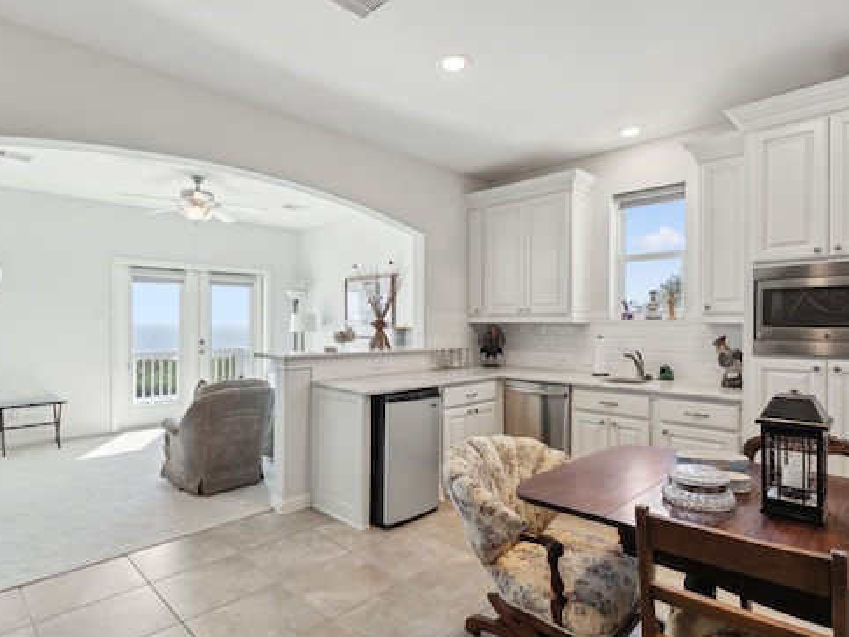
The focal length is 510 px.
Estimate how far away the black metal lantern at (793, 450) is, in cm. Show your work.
Endpoints: (795, 391), (790, 519)
Real size ≈ 37.9 cm
Apparent size = √((795 − 790)² + (519 − 391)²) = 128 px
Depth = focal length × real size ÷ apparent size = 510 × 37.9 ÷ 128 = 151.0 cm
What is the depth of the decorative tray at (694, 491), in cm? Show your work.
Endpoints: (662, 488), (736, 496)
Real size ≈ 23.9 cm
Apparent size = √((736 − 662)² + (496 − 488)²) = 74 px
Depth = focal length × real size ÷ apparent size = 510 × 23.9 ÷ 74 = 164.7 cm
